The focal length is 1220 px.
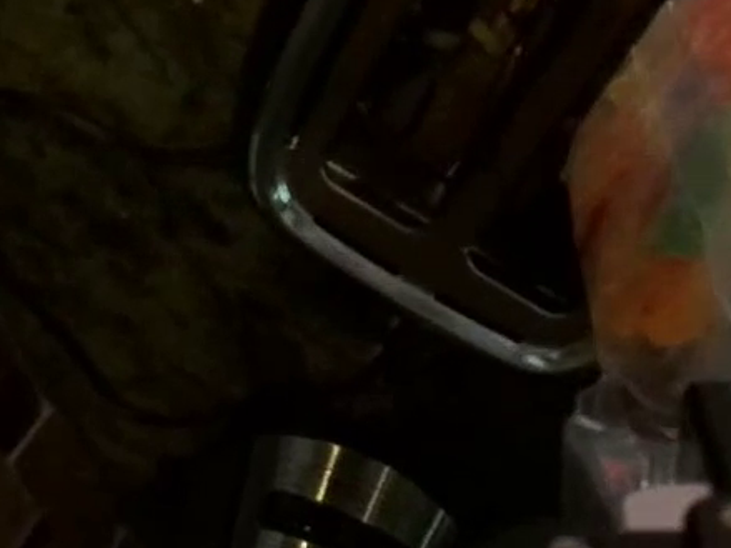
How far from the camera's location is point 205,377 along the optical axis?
672 mm

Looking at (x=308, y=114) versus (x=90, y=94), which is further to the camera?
(x=90, y=94)

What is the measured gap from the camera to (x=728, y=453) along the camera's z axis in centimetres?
14.0

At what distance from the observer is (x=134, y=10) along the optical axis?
21.71 inches

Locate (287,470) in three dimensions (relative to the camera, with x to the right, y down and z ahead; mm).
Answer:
(-38, 99, 617)

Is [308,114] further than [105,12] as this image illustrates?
No

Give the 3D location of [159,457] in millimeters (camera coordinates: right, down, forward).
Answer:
(-118, 107, 721)

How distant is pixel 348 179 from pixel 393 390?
30.0 centimetres

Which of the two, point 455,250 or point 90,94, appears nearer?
point 455,250

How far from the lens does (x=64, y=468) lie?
0.719m

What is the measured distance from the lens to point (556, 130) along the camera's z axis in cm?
32.7

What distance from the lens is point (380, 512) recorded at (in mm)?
611

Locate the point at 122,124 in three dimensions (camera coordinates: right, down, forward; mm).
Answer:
(-111, -69, 588)

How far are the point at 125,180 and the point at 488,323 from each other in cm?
29.1

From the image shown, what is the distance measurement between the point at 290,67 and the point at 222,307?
12.37 inches

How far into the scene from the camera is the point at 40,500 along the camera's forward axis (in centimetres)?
69.8

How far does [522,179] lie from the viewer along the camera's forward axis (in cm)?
34.0

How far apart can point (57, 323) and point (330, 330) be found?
0.498 feet

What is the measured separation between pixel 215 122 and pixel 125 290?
12.1cm

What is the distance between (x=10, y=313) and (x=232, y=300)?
0.422 ft

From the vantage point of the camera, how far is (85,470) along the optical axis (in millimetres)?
737
